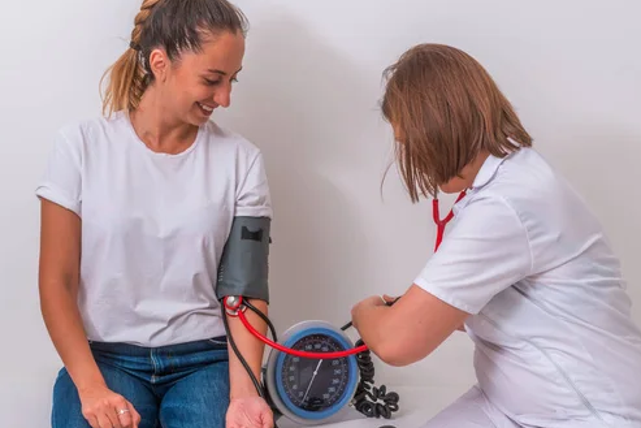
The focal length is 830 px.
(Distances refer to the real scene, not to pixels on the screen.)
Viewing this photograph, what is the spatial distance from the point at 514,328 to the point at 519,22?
813 mm

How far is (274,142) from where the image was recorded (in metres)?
1.88

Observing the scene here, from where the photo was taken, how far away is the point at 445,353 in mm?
2008

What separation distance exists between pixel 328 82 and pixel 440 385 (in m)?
0.77

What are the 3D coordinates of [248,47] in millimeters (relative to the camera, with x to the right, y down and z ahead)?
(-158, -368, 1832)

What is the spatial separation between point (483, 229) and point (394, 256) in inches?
28.2

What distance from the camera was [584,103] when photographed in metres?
1.89

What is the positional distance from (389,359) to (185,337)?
46 cm

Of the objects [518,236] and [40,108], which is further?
[40,108]

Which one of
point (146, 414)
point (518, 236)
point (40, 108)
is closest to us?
point (518, 236)

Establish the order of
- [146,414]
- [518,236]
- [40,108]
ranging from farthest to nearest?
[40,108]
[146,414]
[518,236]

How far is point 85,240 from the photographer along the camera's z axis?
1.55m

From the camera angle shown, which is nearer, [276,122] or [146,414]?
[146,414]

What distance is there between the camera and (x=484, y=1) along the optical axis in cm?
184

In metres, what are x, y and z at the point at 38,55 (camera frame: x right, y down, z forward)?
(-0.60, -0.34, 1.76)

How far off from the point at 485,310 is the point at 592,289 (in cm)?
17

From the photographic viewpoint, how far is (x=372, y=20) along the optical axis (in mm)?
1829

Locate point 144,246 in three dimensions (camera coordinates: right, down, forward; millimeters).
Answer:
(-333, 62, 1569)

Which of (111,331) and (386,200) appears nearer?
(111,331)

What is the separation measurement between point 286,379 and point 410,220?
541mm

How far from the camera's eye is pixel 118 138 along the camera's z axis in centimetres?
158

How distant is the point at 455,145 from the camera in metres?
1.32

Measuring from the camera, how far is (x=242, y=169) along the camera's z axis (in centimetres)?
163
